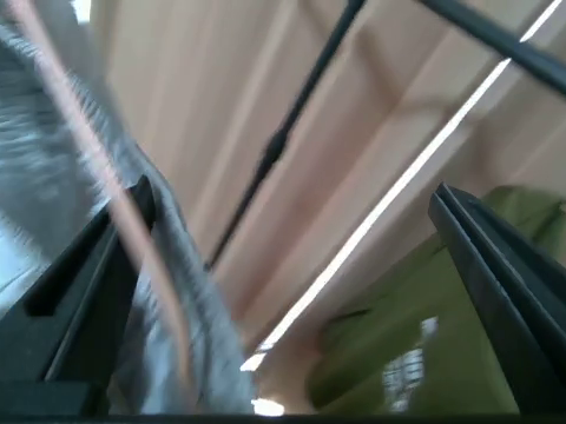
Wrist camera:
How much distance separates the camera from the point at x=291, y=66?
The range from the camera to the point at x=291, y=66 is 728 millimeters.
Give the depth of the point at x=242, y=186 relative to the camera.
In camera coordinates, the point at x=242, y=186 has a depth of 940 millimeters.
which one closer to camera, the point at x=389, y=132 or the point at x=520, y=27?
For the point at x=389, y=132 versus the point at x=520, y=27, closer to the camera is the point at x=520, y=27.
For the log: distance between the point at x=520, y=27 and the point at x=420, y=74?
Measured point to point, the point at x=520, y=27 and the point at x=420, y=74 are 126 millimeters apart.
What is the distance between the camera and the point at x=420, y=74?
The distance from the camera to the point at x=420, y=74 is 554 millimeters.
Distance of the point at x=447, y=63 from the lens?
From where the picture was taken, the point at x=447, y=63 is about 535 millimeters away.
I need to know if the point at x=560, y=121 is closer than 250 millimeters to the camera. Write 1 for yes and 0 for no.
0
